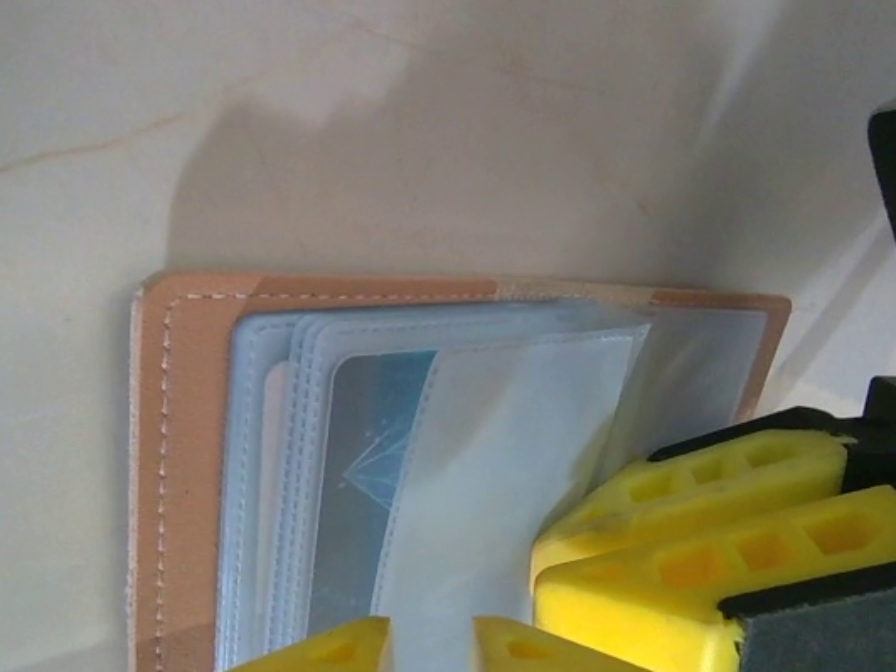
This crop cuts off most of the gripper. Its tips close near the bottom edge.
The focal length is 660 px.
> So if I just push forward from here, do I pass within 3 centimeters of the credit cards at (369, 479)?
yep
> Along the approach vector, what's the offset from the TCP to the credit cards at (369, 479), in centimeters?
2.3 centimeters
